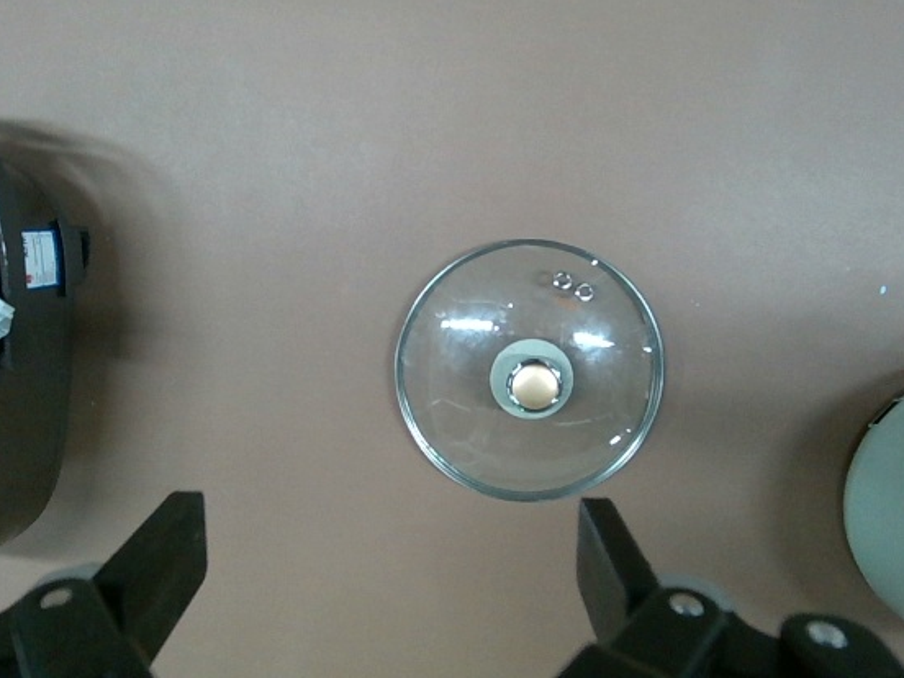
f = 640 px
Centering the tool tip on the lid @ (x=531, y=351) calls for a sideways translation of 94 millimeters to the right.
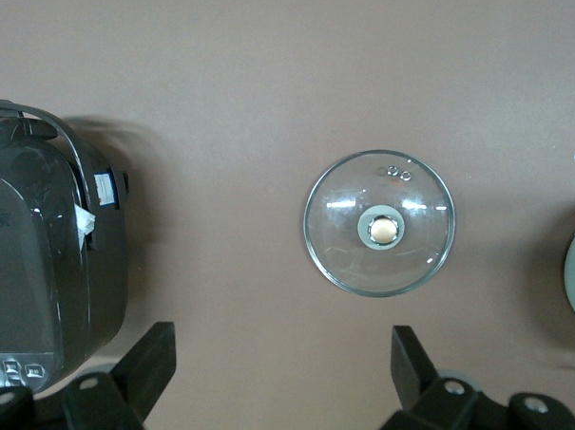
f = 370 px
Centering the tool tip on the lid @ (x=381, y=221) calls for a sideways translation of 118 millimeters to the right.
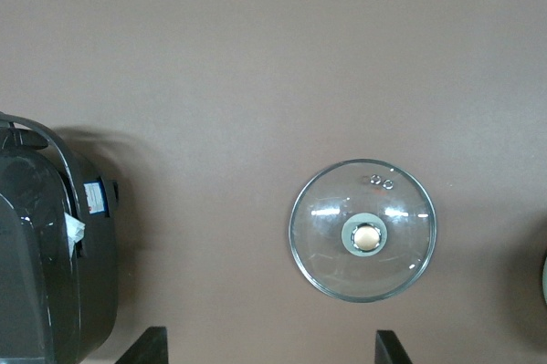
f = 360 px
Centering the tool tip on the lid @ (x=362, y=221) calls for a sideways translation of 117 millimeters to the right.
